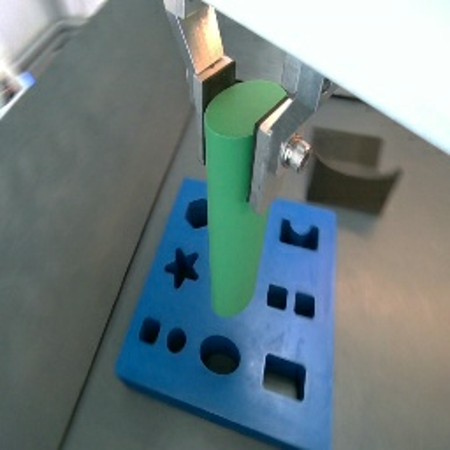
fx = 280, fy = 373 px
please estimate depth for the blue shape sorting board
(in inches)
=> 13.2 inches.
